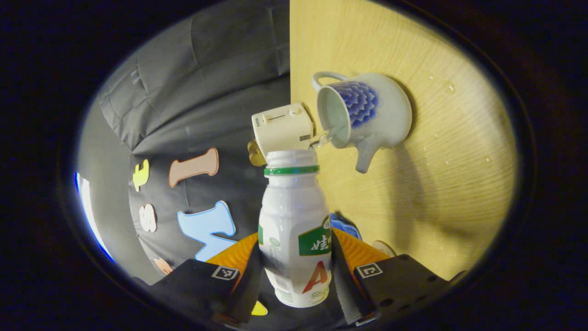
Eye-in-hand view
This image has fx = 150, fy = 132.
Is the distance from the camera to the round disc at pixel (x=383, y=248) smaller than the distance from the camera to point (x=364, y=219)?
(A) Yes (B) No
A
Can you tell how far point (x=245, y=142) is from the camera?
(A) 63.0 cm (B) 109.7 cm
A
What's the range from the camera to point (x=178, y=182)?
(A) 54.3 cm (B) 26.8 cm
A
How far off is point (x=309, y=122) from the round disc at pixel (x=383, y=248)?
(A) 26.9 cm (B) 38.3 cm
B
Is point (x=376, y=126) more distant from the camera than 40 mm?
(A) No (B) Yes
B
